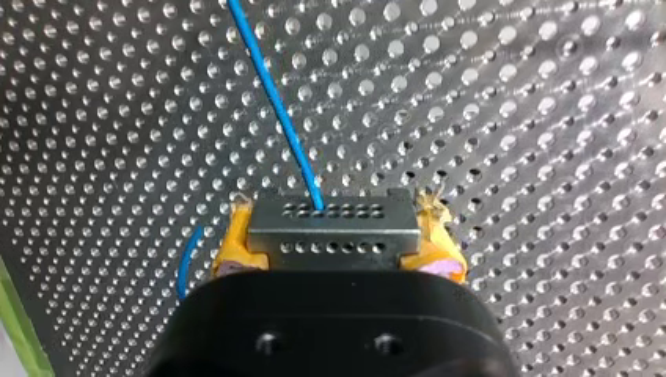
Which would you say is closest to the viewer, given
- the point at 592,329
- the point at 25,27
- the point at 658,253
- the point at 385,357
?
the point at 385,357

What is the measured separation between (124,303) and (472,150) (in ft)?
1.099

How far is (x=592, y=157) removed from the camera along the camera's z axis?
0.866 ft

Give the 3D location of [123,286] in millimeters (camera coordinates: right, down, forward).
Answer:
(-185, 83, 420)

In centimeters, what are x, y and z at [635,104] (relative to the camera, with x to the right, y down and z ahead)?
(15.9, -4.7, 24.7)

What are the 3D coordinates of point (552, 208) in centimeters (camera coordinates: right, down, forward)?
(13.2, 0.9, 28.3)

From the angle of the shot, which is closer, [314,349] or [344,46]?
[314,349]

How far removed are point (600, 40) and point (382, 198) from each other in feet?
0.605

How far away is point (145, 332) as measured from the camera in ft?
1.438

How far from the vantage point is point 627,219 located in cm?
27.3

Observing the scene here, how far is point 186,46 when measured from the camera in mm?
304

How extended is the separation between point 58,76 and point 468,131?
0.961 feet

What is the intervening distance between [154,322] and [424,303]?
0.403 metres

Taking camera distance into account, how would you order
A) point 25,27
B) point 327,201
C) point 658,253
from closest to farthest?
point 327,201 → point 658,253 → point 25,27

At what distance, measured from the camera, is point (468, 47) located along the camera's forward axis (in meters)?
0.258

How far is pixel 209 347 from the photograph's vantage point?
0.238ft

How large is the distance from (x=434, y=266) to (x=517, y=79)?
0.180 metres

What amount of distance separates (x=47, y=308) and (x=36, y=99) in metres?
0.222

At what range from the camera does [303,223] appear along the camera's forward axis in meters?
0.120

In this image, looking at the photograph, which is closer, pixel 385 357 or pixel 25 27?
pixel 385 357

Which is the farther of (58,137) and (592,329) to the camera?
(58,137)

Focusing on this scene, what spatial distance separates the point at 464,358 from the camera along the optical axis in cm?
7.1

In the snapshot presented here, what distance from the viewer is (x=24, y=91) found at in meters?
0.357
